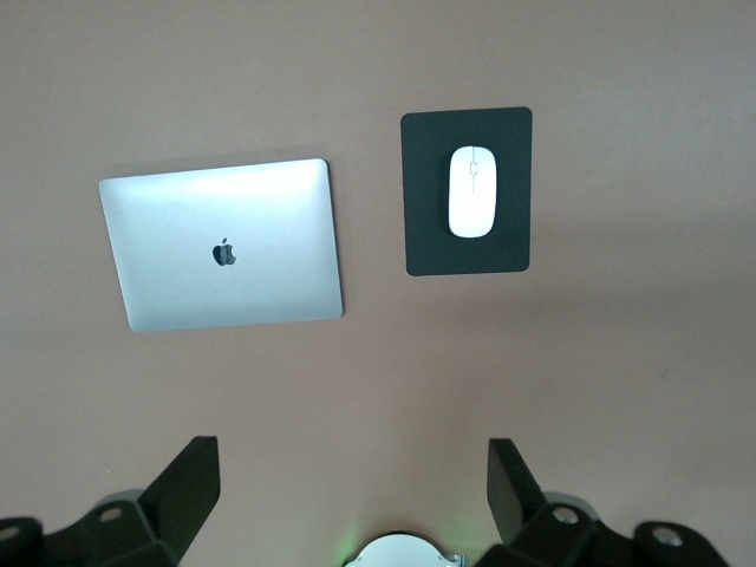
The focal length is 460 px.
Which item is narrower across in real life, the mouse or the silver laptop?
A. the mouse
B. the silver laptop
A. the mouse
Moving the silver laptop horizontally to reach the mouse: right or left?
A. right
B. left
A. right
